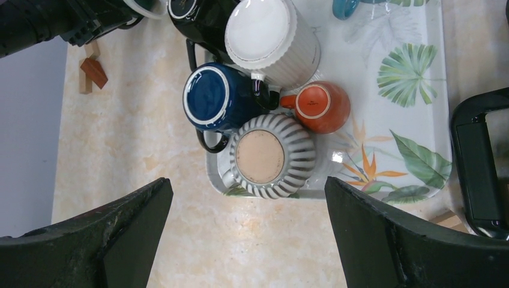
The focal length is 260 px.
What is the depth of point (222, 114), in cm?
29.8
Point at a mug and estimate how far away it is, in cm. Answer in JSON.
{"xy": [320, 103], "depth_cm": 27.8}
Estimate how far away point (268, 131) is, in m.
0.281
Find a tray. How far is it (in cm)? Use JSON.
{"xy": [386, 153], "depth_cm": 29.8}
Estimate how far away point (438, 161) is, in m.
0.271
